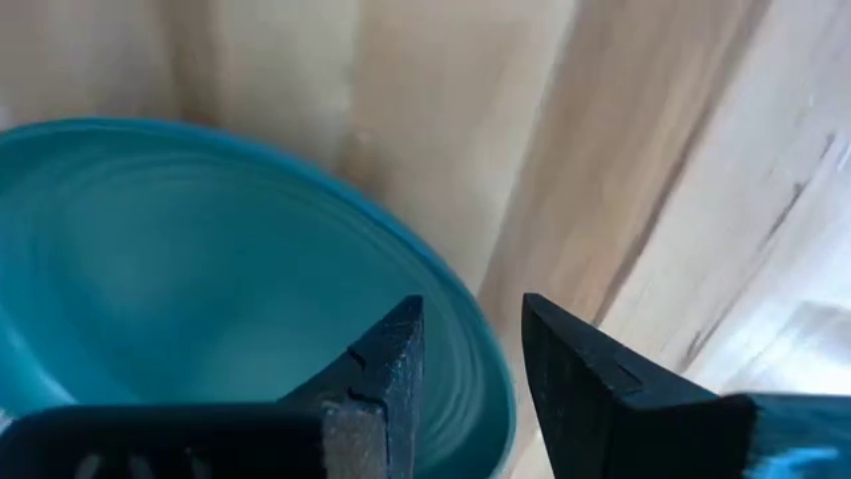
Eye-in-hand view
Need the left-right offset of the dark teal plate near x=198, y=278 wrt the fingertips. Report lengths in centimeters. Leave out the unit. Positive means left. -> 10
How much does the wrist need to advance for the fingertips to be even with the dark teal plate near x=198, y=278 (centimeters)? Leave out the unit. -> 4
